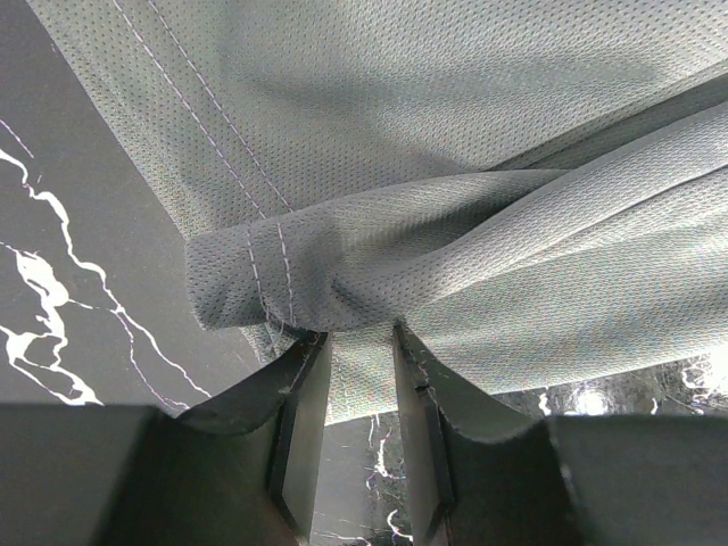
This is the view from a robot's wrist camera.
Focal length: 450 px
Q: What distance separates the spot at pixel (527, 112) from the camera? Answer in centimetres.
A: 10.8
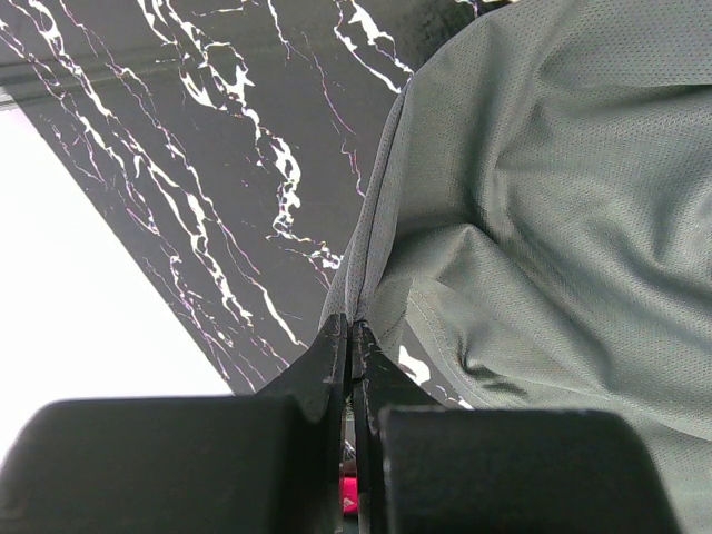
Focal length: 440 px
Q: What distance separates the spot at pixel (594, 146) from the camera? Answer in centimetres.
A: 16.8
